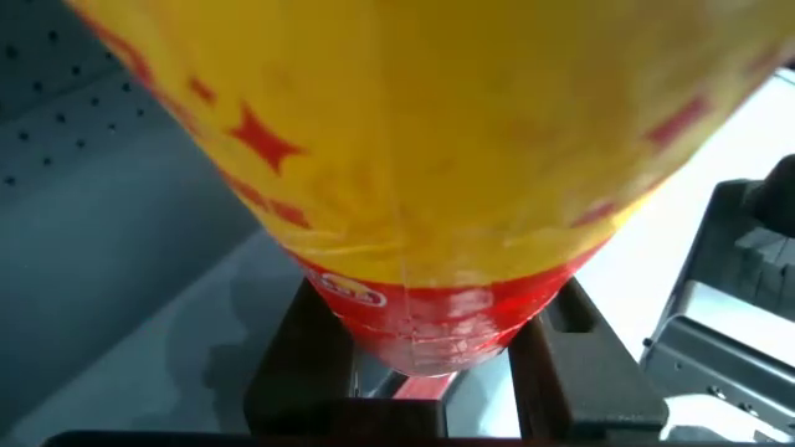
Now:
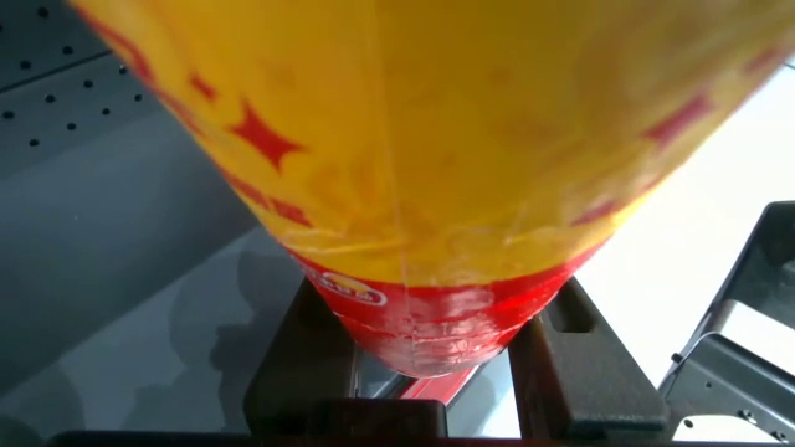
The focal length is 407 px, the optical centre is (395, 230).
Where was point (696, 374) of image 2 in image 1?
[666, 356]
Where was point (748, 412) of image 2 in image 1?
[717, 388]
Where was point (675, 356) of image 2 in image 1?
[646, 341]
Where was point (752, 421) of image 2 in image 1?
[721, 396]
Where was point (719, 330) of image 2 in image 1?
[684, 312]
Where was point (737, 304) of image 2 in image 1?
[697, 285]
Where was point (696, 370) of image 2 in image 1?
[666, 353]
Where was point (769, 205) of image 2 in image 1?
[718, 185]
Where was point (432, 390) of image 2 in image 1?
hidden
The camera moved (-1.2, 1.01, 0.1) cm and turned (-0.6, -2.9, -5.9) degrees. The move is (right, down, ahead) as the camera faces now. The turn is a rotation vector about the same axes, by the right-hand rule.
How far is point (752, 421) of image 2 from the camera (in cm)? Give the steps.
Same point in image 1: (721, 396)
Lens distortion: small
Corrected for the turn = (721, 396) rotated by (0.6, 2.9, 5.9) degrees = (735, 433)
Parallax in x = 735 - 752 = -17 px
Pixels from centre = 735 - 395 = 340 px
Depth = (focal length * move right - pixels from centre * move ahead) / parallax = (407 * (-1.2) - 340 * 0.1) / (-17) = (-488.4 - 34) / (-17) = -522.4 / (-17) = 30.7 cm
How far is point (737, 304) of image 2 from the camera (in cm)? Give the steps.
Same point in image 1: (697, 285)
Lens distortion: small
Corrected for the turn = (697, 285) rotated by (0.6, 2.9, 5.9) degrees = (722, 316)
Parallax in x = 722 - 737 = -15 px
Pixels from centre = 722 - 395 = 327 px
Depth = (focal length * move right - pixels from centre * move ahead) / parallax = (407 * (-1.2) - 327 * 0.1) / (-15) = (-488.4 - 32.7) / (-15) = -521.1 / (-15) = 34.7 cm
